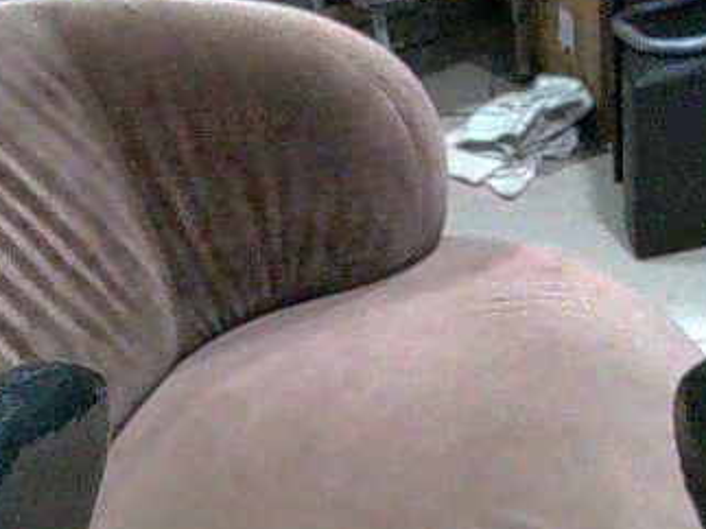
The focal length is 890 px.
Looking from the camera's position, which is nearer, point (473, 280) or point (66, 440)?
point (66, 440)

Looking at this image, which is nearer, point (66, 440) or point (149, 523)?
point (66, 440)

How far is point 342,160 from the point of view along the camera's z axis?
0.86m

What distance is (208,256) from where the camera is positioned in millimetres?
847

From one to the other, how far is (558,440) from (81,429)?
0.56 m

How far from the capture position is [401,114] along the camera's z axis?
87.1 centimetres

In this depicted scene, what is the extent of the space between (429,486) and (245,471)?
0.15 m

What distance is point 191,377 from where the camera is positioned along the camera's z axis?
2.684 ft

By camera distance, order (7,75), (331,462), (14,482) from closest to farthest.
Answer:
(14,482) < (331,462) < (7,75)

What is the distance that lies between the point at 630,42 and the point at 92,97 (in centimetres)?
90.7

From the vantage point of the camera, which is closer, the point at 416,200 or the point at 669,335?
the point at 669,335

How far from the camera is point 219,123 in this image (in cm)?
82.8

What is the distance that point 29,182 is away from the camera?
0.74m

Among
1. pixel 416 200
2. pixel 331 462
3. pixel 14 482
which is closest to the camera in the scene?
pixel 14 482

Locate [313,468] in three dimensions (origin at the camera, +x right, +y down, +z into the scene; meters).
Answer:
(-0.030, 0.150, 0.650)

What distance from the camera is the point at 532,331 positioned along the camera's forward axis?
2.424ft

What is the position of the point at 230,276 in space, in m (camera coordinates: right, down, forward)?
(-0.119, 0.012, 0.864)

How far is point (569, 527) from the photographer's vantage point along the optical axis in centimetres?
55.4

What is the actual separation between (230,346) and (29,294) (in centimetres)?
20.9

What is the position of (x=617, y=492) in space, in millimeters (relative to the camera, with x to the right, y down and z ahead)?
(170, 148, 577)

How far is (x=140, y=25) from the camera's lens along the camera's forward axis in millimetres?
823

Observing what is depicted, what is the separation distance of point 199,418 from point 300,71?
33.0 cm

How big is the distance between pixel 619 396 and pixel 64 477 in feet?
2.04
